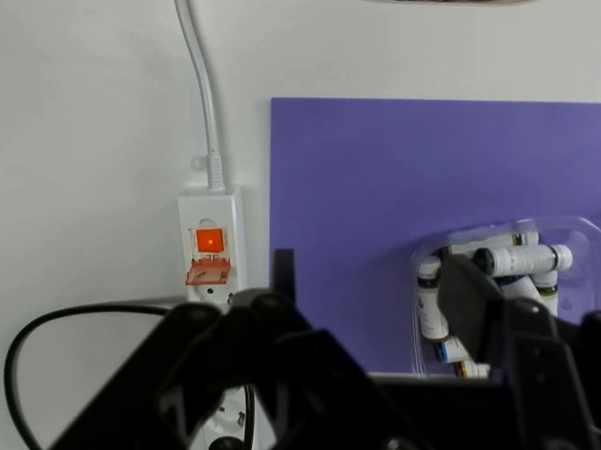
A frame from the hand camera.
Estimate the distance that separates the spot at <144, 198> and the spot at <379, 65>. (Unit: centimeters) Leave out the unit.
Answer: 23.1
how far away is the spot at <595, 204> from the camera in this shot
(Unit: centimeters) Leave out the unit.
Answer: 40.9
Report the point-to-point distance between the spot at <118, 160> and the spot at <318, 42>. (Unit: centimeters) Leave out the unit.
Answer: 19.7
